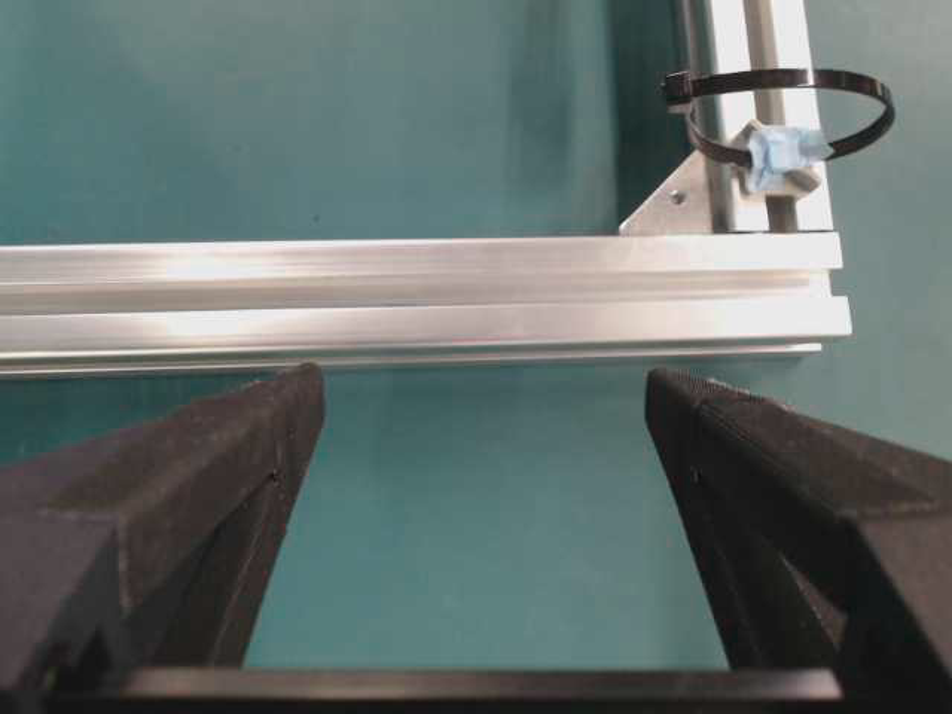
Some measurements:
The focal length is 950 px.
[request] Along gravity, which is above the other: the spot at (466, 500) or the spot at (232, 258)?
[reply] The spot at (232, 258)
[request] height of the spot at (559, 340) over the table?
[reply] Roughly 2.8 centimeters
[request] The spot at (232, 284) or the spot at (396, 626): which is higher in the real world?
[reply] The spot at (232, 284)
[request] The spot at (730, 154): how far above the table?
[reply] Roughly 4.0 centimeters
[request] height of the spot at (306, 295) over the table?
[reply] Roughly 2.2 centimeters
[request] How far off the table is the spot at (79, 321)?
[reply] Roughly 2.6 centimeters
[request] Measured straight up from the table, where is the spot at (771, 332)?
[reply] Roughly 2.9 centimeters
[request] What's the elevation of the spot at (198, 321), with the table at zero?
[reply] Roughly 2.6 centimeters
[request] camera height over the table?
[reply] Roughly 27.0 centimeters
